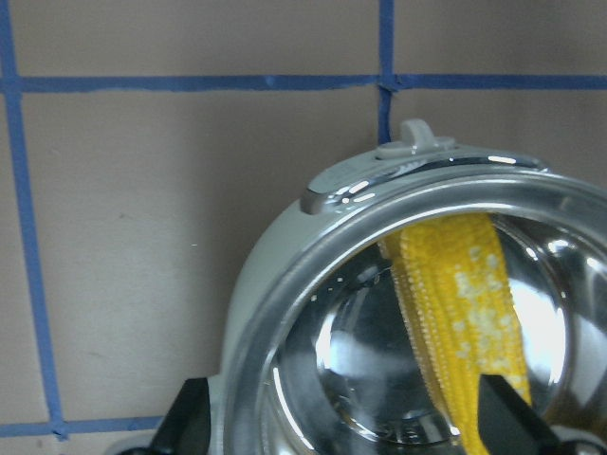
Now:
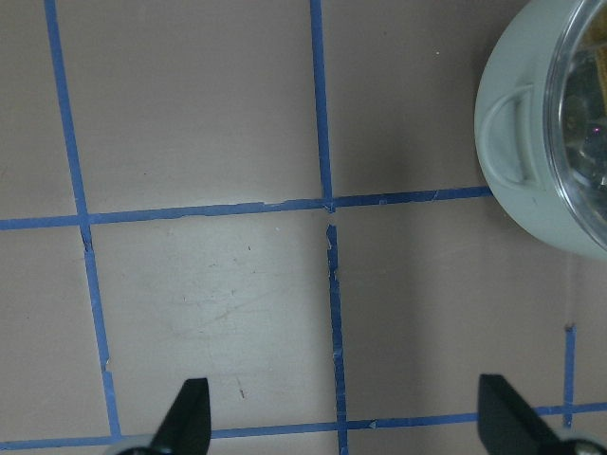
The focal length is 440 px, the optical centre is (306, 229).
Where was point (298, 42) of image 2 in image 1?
out of view
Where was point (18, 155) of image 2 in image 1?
out of view
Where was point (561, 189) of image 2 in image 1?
out of view
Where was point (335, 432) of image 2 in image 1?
out of view
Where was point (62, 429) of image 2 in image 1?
out of view
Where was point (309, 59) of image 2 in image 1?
[16, 247]
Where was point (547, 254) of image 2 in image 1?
out of view
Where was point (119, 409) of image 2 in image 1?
out of view
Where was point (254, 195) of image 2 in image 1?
out of view
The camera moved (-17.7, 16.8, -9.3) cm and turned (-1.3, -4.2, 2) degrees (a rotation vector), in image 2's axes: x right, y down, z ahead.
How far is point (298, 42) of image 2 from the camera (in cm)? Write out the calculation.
Same point in image 1: out of view, so can't triangulate
Depth by eye ≈ 40.1 cm
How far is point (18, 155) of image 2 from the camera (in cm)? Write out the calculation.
Same point in image 1: out of view, so can't triangulate
Depth by eye ≈ 41.7 cm
